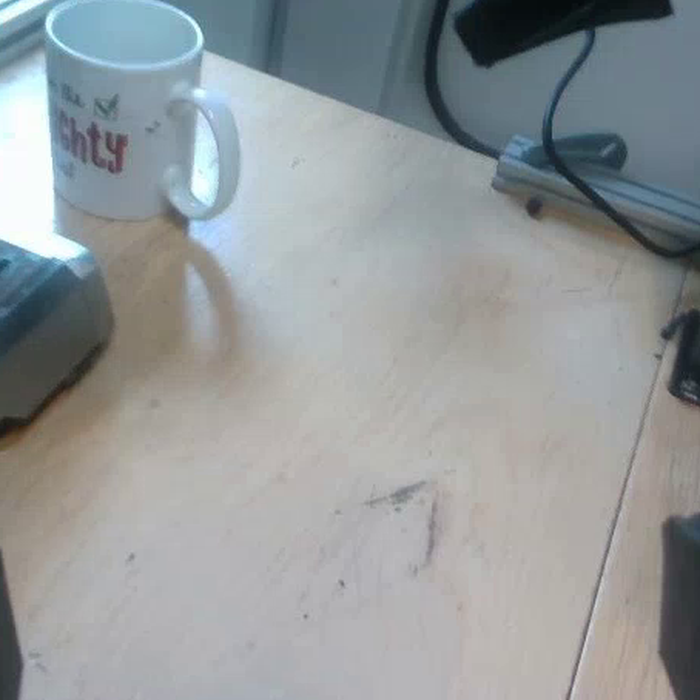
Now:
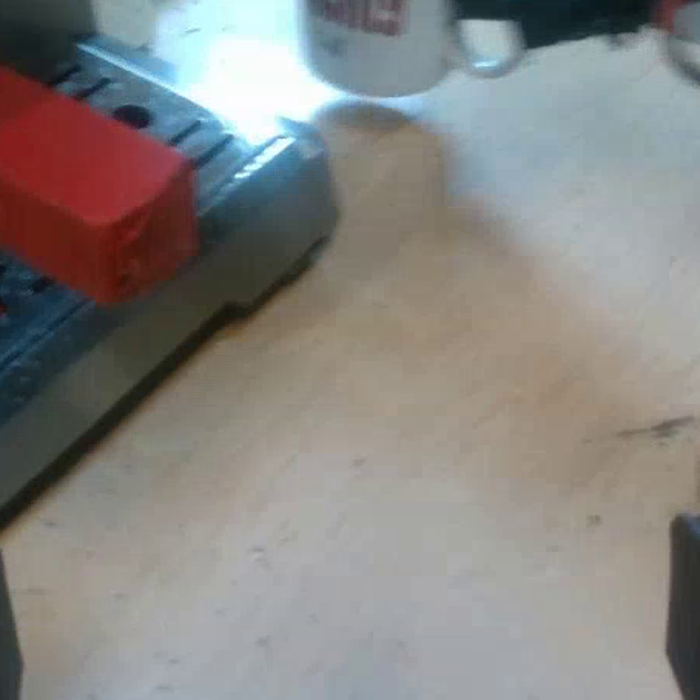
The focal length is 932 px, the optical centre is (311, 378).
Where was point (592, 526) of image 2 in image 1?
[341, 590]
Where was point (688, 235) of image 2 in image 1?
[422, 317]
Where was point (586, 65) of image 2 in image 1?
[337, 161]
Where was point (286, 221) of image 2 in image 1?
[59, 334]
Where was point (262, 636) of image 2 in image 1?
out of view
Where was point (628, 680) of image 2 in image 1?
out of view
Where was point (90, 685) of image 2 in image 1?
out of view
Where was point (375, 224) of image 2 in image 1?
[149, 323]
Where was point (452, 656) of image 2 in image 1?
out of view
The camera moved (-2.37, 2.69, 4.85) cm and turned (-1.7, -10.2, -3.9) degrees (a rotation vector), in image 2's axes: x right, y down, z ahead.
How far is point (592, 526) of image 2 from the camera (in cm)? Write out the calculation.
Same point in image 1: (341, 590)
Lens distortion: small
Corrected for the turn = (341, 590) rotated by (1.7, 10.2, 3.9) degrees = (495, 572)
Parallax in x = 495 - 592 = -97 px
Pixels from centre = 495 - 311 = 184 px
Depth = (focal length * move right - pixels from centre * move ahead) / parallax = (932 * (-2.37) - 184 * 4.85) / (-97) = (-2208.84 - 892.4) / (-97) = -3101.24 / (-97) = 32.0 cm
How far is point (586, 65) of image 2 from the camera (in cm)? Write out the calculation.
Same point in image 1: (337, 161)
Lens distortion: small
Corrected for the turn = (337, 161) rotated by (1.7, 10.2, 3.9) degrees = (523, 134)
Parallax in y = 134 - 65 = 69 px
Pixels from centre = 134 - 378 = -244 px
Depth = (focal length * move down - pixels from centre * move ahead) / parallax = (932 * 2.69 - (-244) * 4.85) / 69 = (2507.08 - (-1183.4)) / 69 = 3690.48 / 69 = 53.5 cm
